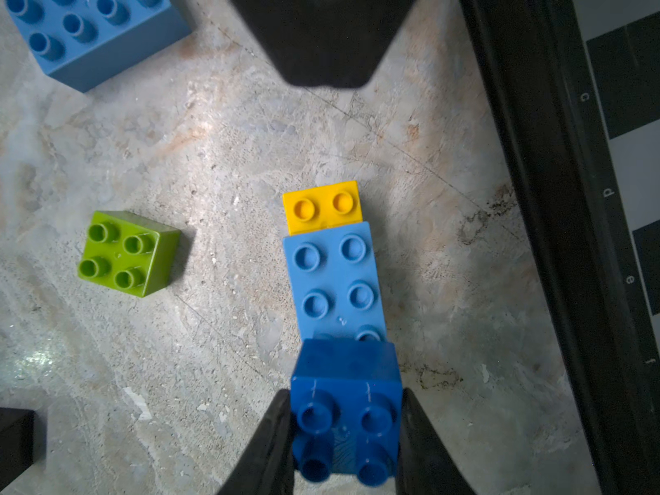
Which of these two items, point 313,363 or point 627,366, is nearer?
point 313,363

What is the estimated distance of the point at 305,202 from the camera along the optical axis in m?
0.112

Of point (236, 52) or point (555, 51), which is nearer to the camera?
point (555, 51)

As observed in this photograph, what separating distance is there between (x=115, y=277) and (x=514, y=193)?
0.683 ft

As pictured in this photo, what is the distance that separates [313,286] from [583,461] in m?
0.220

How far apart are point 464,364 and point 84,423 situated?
22.6 cm

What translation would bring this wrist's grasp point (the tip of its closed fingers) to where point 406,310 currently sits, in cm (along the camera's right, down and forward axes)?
(4.1, -1.6, 6.4)

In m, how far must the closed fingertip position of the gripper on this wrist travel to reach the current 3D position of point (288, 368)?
0.076

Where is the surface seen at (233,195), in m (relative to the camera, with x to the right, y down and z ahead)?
(-0.051, -0.026, 0.150)

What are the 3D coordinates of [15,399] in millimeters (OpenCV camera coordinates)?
(-178, 80, 166)

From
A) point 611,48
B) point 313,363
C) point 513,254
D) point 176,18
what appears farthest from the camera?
point 513,254

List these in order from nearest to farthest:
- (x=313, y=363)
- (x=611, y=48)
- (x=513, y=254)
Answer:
(x=313, y=363) < (x=611, y=48) < (x=513, y=254)

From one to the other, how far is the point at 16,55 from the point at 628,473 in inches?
15.04

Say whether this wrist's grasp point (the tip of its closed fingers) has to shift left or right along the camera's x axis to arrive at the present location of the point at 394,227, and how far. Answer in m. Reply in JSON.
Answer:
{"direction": "right", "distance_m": 0.032}

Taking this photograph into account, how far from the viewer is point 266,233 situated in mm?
153

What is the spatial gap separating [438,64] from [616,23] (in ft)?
0.224

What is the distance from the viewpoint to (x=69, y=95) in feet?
0.469

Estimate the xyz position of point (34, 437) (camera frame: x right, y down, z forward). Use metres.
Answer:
(-0.171, 0.103, 0.169)

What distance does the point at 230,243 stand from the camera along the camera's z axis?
0.154 meters

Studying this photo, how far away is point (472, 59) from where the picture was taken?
0.462 feet

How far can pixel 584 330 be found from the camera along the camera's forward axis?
0.147m

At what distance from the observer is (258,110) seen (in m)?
0.144

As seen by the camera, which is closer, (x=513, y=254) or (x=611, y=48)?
(x=611, y=48)

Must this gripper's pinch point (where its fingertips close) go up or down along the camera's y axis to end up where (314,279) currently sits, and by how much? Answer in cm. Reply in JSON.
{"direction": "up", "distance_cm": 3.9}

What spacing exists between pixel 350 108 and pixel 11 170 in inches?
6.93

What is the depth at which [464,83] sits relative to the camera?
14.2 centimetres

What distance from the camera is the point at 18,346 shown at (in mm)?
161
